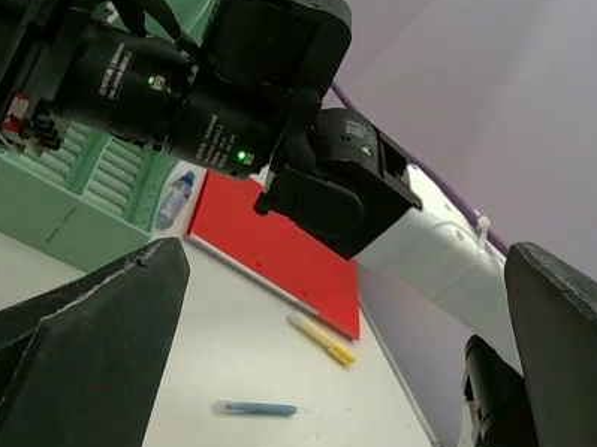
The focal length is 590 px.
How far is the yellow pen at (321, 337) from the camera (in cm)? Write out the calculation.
Actual size ≈ 11.7 cm
Edges: (290, 314), (352, 361)
Apparent size = √((352 - 290)² + (361 - 314)²) = 78 px
Distance = focal length × actual size / apparent size = 590 × 11.7 / 78 = 88.5 cm
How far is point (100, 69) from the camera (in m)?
0.29
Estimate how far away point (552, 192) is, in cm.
91.9
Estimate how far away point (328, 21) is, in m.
0.29
